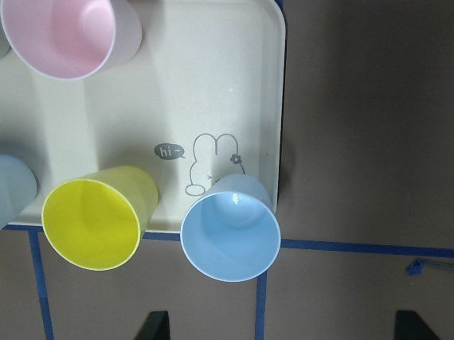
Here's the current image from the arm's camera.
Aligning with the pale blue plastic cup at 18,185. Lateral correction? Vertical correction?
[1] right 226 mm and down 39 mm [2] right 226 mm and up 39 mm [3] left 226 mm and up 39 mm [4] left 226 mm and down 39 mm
[3]
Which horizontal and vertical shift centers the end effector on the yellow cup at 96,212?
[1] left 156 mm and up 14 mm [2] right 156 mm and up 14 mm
[1]
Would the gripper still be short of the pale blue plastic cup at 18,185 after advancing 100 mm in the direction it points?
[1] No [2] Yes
[2]
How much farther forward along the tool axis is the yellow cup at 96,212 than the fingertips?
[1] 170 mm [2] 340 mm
[1]
